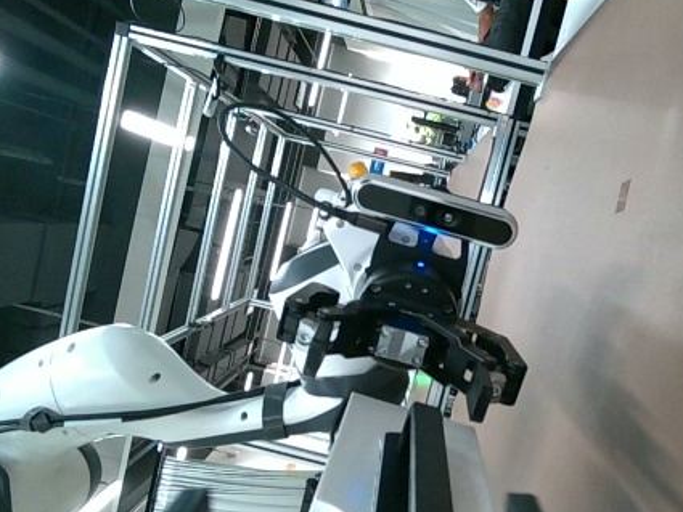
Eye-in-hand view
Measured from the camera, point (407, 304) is 38.3 centimeters away.
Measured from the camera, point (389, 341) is 38.0 centimeters away.
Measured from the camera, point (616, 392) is 44.6 centimeters away.
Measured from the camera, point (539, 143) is 103.4 centimeters away.
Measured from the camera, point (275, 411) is 53.5 centimeters away.
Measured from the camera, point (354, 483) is 25.0 centimeters away.
